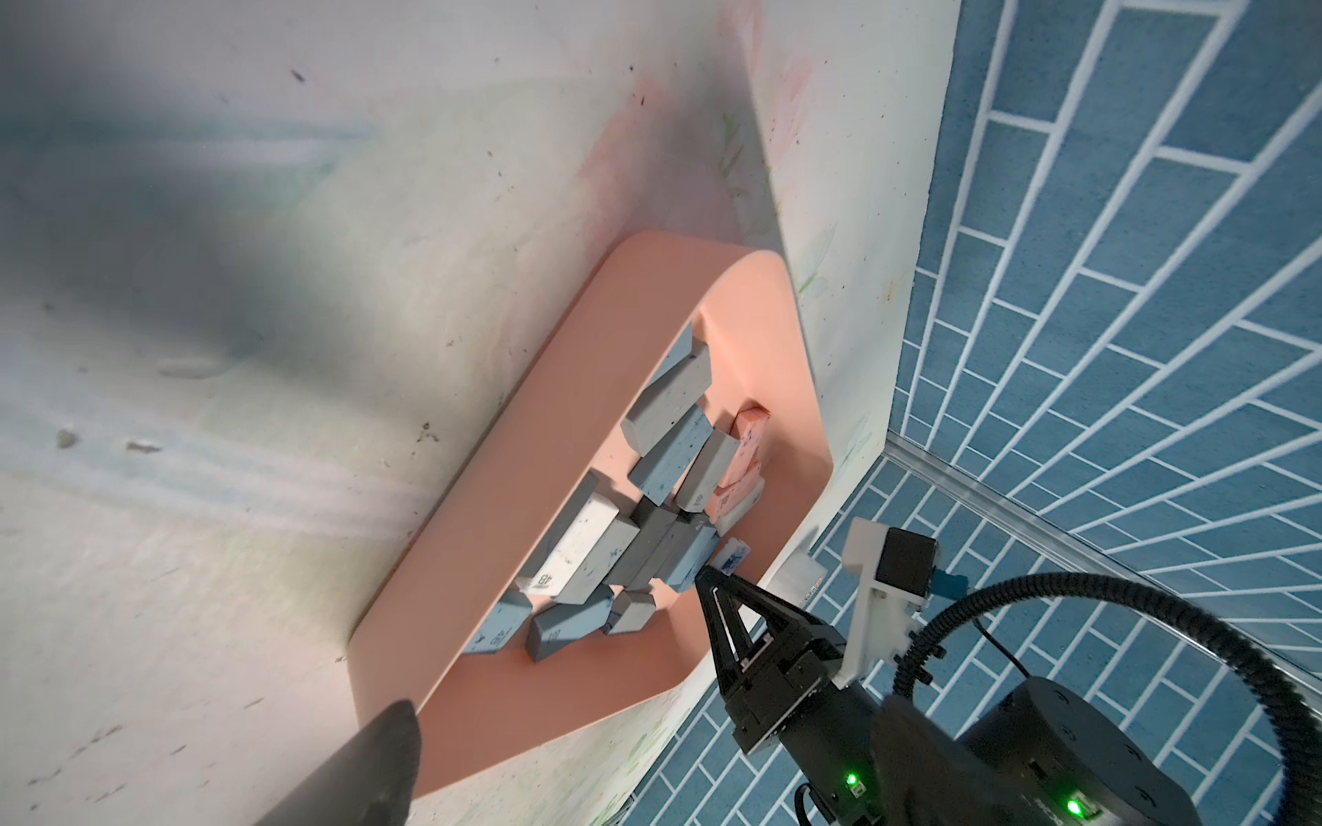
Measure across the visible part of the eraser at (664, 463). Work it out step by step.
Physical span ≈ 4.4 cm
Edges: (641, 492), (704, 415)
Apparent span = √((704 − 641)² + (492 − 415)²) = 99 px
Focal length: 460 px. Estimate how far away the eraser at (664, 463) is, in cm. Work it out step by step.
Distance = focal length × physical span ÷ apparent span = 460 × 4.4 ÷ 99 = 20.4 cm
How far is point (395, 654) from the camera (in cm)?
13.0
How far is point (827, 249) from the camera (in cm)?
24.4
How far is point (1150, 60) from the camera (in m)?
0.215
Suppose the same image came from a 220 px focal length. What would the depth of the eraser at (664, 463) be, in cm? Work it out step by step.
Distance = focal length × physical span ÷ apparent span = 220 × 4.4 ÷ 99 = 9.8 cm
